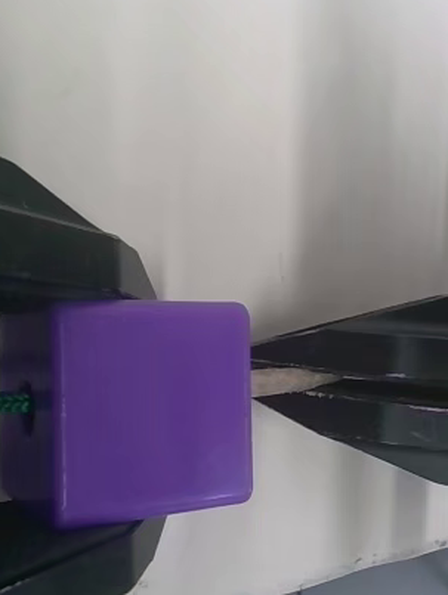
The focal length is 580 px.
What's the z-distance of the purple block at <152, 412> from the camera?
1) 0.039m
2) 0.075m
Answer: 2
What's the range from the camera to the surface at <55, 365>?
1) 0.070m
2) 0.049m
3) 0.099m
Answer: 1
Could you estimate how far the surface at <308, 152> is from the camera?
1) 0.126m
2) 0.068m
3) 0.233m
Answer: 1
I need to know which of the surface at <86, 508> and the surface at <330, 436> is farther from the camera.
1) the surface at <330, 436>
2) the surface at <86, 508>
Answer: 1
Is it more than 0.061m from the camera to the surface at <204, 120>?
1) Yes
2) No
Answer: 1
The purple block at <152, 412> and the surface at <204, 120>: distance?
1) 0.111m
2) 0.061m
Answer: 2
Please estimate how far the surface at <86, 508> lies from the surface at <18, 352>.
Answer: 0.025m
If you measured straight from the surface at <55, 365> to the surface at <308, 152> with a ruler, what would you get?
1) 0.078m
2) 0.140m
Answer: 1
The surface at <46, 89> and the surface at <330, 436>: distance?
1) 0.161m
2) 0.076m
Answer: 2
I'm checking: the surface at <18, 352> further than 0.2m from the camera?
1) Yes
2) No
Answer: 2
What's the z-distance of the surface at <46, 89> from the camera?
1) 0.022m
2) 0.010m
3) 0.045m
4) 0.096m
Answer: 4
